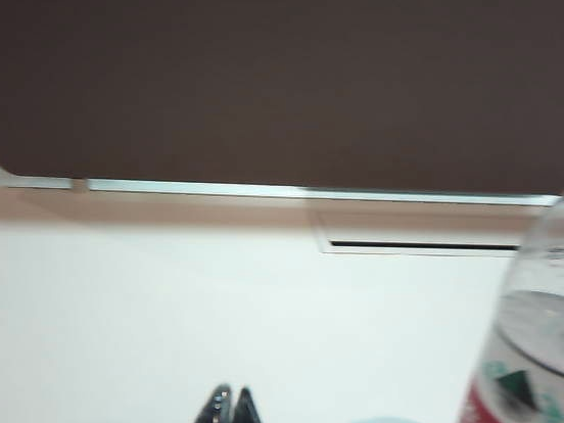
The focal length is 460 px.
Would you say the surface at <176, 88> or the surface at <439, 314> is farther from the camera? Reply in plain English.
Of the surface at <176, 88> and the surface at <439, 314>, the one with the larger depth is the surface at <176, 88>.
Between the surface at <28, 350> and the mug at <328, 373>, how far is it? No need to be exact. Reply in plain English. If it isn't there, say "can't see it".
can't see it
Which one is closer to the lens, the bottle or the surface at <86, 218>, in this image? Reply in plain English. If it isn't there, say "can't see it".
In the depth comparison of the bottle and the surface at <86, 218>, the closer one is the bottle.
